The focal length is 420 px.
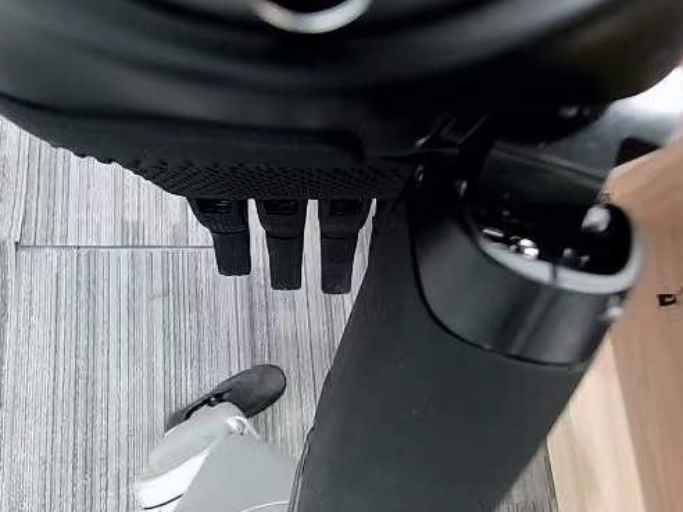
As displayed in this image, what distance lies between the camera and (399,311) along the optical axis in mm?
66

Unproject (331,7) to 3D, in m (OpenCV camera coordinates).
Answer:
(-0.001, -0.027, 0.048)

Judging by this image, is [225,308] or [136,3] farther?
[225,308]

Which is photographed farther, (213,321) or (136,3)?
(213,321)

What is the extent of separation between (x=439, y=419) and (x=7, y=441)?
715 mm

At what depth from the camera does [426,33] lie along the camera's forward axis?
1.92 inches

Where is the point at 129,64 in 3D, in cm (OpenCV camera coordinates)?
(-2.5, -2.3, 5.0)

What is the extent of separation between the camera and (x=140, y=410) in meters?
0.599

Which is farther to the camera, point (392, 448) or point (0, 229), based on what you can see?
point (0, 229)

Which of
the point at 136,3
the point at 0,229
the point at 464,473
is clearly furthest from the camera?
the point at 0,229

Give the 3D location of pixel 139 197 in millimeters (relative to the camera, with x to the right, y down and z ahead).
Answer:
(-331, -95, 682)

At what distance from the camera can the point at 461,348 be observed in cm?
6.2

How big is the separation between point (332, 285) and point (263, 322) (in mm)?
507

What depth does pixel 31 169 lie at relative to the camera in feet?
2.157

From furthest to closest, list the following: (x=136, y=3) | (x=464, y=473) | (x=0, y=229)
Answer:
1. (x=0, y=229)
2. (x=464, y=473)
3. (x=136, y=3)

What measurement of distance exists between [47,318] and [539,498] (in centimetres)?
82.0

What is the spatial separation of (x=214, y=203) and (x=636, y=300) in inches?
31.00

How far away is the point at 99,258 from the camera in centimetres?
64.3

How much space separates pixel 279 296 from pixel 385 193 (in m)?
0.618

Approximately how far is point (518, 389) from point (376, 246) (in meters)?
0.031

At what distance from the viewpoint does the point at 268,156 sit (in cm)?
6.7

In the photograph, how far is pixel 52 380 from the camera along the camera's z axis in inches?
22.96

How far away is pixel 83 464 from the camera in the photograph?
0.565m
